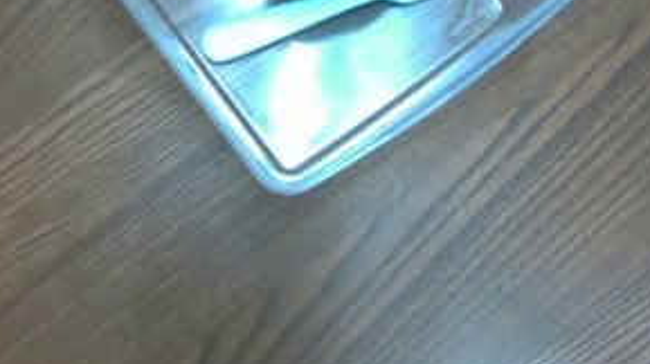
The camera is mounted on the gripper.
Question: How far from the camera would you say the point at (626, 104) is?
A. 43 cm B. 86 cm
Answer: A

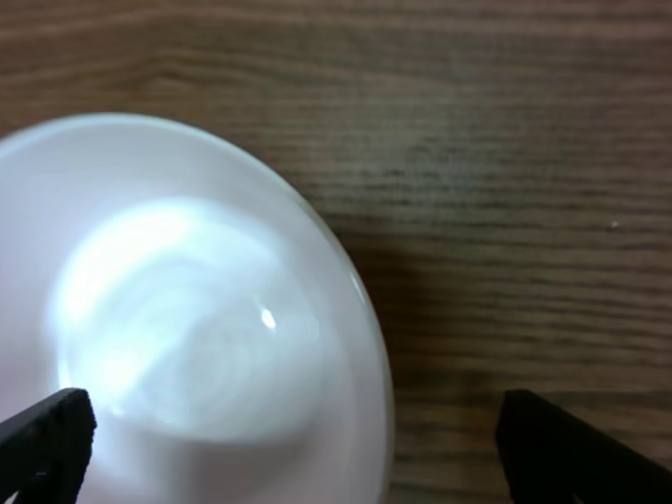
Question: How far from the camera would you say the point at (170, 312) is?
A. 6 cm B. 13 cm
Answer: B

